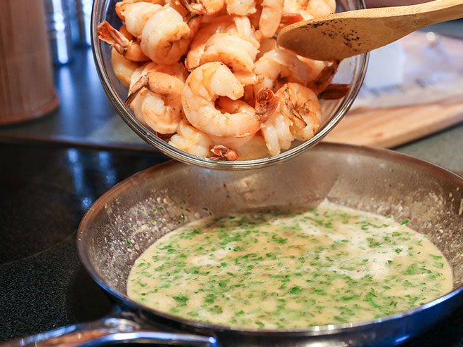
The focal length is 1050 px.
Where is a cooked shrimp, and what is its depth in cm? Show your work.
Location: (206, 100)
Endpoints: (192, 71), (242, 136)
Apparent size = √((242 - 192)² + (136 - 71)²) = 82 px
Real size ≈ 5.5 cm
Depth = focal length × real size / apparent size = 1050 × 5.5 / 82 = 70.4 cm
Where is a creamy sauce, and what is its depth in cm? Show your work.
Location: (290, 267)
Endpoints: (130, 273), (447, 265)
Apparent size = √((447 - 130)² + (273 - 265)²) = 317 px
Real size ≈ 22.2 cm
Depth = focal length × real size / apparent size = 1050 × 22.2 / 317 = 73.5 cm
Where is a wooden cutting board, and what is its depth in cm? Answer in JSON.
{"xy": [438, 100], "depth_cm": 106.2}
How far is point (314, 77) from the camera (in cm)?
77.1
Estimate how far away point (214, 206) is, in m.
0.825
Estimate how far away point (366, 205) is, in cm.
83.0
